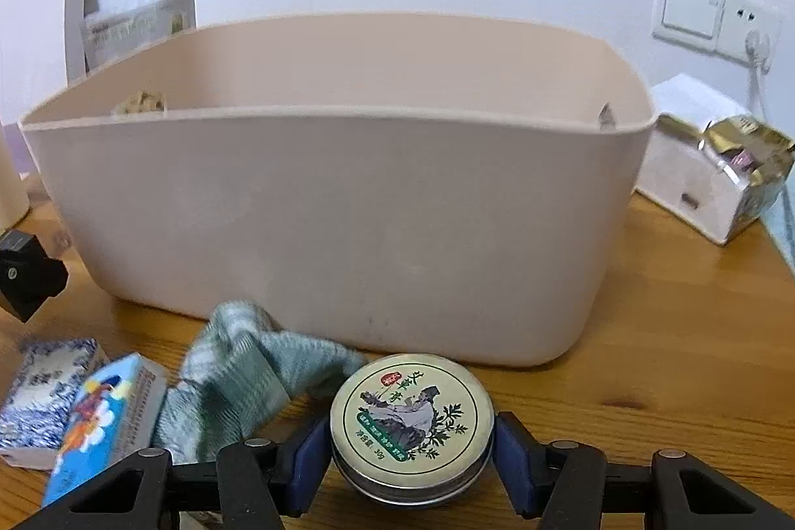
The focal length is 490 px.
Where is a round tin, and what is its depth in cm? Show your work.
Location: (411, 422)
Endpoints: (331, 430), (491, 430)
Span in pixels = 491 − 331 = 160 px
Actual span ≈ 4.2 cm
Depth = focal length × actual span ÷ span in pixels = 490 × 4.2 ÷ 160 = 12.9 cm
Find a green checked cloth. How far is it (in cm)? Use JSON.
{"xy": [241, 369], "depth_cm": 14.8}
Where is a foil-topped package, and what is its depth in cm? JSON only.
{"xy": [723, 175], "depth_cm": 27.0}
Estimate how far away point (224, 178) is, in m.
0.152
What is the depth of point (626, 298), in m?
0.250
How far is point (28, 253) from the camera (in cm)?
17.5
